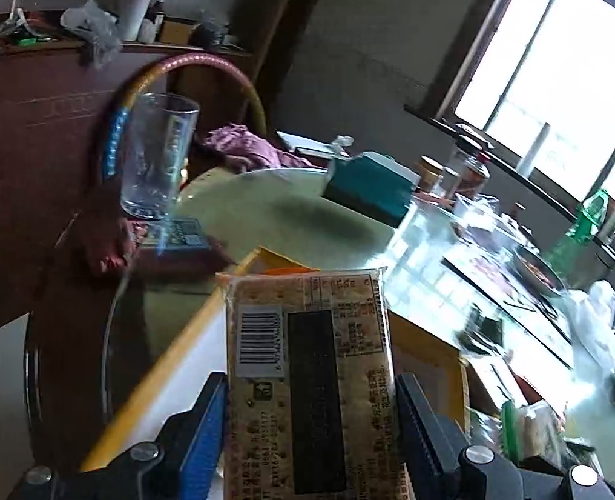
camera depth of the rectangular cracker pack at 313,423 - 0.10 meters
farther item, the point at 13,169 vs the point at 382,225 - The point at 13,169
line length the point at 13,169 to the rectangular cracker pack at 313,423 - 1.18 meters
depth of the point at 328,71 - 1.76 meters
